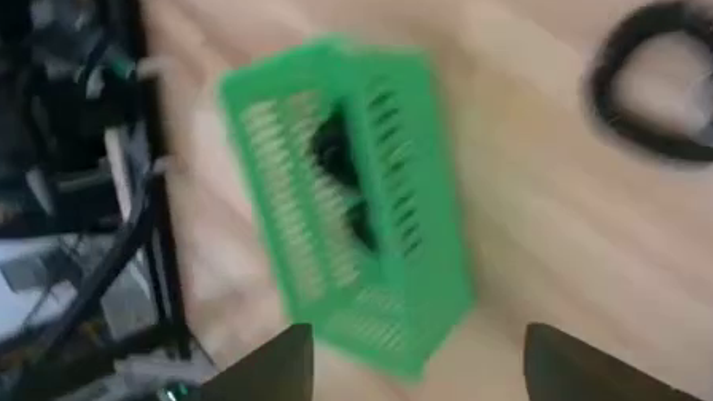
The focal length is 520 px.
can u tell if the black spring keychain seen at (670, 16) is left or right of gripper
right
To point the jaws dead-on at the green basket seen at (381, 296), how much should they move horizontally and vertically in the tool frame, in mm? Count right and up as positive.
-7, -76
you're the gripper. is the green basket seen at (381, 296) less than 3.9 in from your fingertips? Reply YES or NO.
NO
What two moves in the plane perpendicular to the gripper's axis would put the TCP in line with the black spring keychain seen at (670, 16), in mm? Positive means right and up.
76, 69
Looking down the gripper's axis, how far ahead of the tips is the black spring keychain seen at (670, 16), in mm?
68
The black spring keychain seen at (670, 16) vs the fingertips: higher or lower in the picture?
higher
